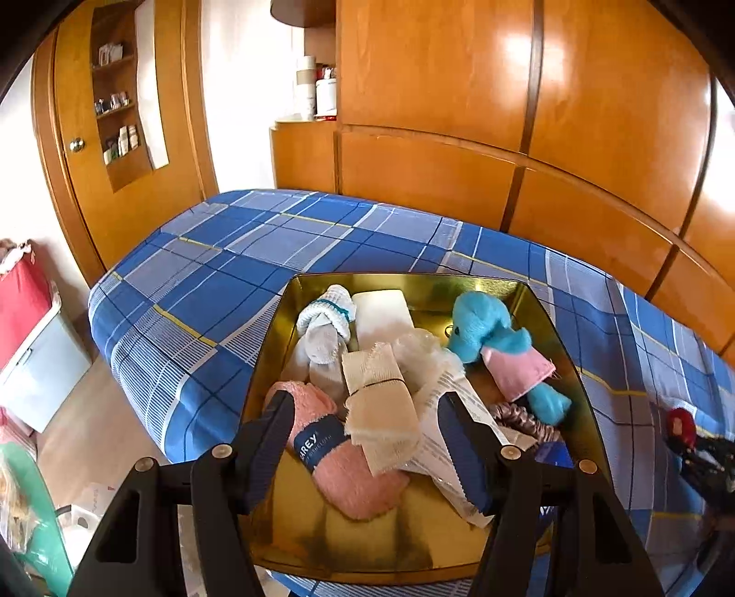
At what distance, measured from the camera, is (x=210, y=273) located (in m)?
0.382

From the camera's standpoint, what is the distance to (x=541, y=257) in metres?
0.413

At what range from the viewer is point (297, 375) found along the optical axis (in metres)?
0.237

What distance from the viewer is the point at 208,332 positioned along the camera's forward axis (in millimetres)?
295

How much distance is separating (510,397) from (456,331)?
7.9cm

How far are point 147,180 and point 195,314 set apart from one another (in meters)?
1.404

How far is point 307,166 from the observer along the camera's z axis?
2.015 feet

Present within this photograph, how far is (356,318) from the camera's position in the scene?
0.917 feet

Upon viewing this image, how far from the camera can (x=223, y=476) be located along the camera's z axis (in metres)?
0.063

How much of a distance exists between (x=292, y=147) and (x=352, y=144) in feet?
0.648

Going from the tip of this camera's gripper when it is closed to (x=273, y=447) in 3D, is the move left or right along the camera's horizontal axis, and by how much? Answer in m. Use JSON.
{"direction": "left", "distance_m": 0.032}

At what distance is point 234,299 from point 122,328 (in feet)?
0.623

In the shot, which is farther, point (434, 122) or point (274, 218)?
point (274, 218)

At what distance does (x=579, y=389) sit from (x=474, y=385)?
0.101 m

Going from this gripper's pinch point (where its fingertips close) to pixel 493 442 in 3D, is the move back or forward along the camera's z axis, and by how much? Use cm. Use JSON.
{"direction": "back", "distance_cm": 5.0}

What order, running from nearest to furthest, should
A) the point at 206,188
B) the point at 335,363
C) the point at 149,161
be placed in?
the point at 335,363, the point at 149,161, the point at 206,188

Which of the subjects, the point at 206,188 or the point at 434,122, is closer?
the point at 434,122

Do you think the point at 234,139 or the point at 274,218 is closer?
the point at 274,218

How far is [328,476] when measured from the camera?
161 mm

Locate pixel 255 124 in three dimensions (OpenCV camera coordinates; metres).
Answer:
(-0.557, -0.993, 1.097)

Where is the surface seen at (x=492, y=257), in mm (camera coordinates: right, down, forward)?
(202, -99, 409)

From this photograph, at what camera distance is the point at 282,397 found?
4.31 inches

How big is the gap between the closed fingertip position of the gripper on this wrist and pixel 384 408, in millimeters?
51

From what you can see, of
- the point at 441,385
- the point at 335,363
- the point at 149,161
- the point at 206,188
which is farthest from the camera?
the point at 206,188

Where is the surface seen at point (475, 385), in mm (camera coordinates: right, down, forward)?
(103, 60, 246)

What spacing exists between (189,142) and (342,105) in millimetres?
1335

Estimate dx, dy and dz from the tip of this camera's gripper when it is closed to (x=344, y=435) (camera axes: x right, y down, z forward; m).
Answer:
(-0.014, 0.045, 0.054)
